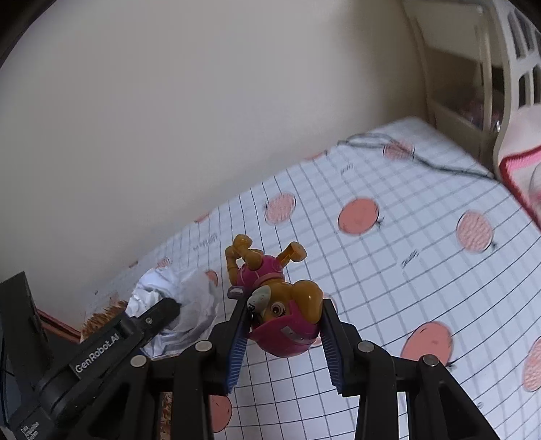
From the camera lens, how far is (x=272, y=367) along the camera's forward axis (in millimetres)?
212

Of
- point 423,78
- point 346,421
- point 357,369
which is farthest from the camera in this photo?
point 423,78

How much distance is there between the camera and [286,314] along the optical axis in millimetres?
100

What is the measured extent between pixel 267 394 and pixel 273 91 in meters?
0.489

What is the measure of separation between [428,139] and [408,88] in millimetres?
162

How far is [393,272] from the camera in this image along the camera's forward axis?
0.227 meters

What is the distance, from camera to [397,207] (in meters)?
0.277

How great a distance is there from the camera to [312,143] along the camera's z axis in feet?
1.539

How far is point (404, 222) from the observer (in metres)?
0.260

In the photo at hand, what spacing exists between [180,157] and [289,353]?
444 millimetres

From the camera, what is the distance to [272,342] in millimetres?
97

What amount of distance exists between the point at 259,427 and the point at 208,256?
0.277 metres

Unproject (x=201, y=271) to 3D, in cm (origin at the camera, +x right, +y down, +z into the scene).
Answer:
(-11.6, 8.4, 34.9)

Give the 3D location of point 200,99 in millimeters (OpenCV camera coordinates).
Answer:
(-138, -239, 375)

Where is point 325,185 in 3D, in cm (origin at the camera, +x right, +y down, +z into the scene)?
(9.0, -5.7, 35.3)

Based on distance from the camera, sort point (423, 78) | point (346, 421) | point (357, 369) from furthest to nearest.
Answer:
1. point (423, 78)
2. point (346, 421)
3. point (357, 369)

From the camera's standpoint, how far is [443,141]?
0.310 m

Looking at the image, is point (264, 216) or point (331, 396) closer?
point (331, 396)

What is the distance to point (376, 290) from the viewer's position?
0.224 metres

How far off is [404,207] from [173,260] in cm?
42.1

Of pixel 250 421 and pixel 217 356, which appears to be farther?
pixel 250 421

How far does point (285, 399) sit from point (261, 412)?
35mm
